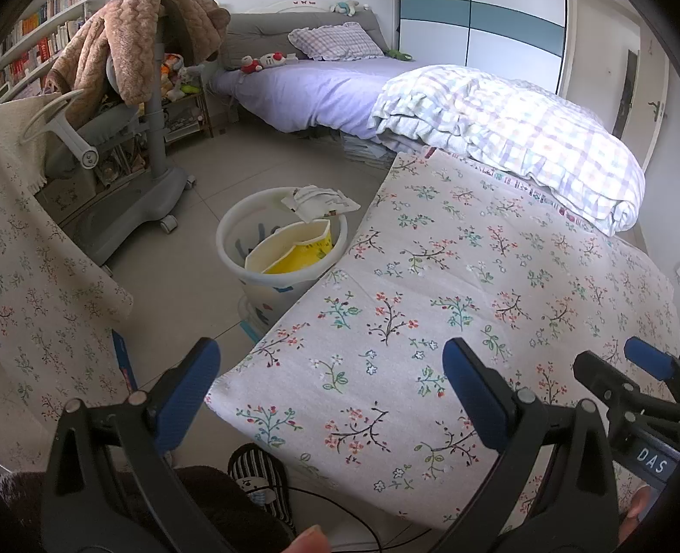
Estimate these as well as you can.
- the crumpled white printed paper wrapper distance to camera: 36.4 cm
- pixel [320, 402] depth from viewpoint: 20.5 cm
- grey wheeled stand (x, y): [156, 124]
- pixel [363, 402] depth from viewpoint: 20.6 cm
